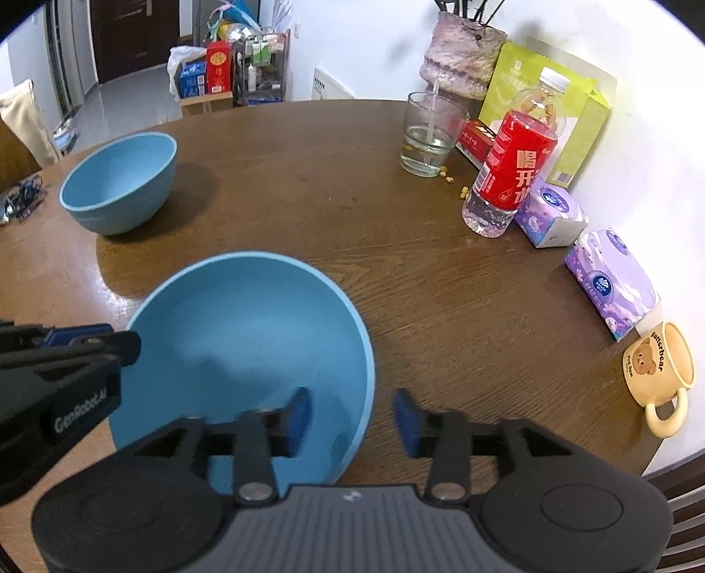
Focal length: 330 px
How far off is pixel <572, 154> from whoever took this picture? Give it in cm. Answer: Close to 33.5 centimeters.
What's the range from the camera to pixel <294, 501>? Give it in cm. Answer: Roughly 5.3 centimeters from the viewpoint.
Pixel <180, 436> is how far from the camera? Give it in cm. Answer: Looks like 7.7 centimeters.
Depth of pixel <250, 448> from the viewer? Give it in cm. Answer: That's 7.0 centimeters.
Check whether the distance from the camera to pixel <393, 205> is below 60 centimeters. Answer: yes
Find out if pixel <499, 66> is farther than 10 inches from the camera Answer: yes
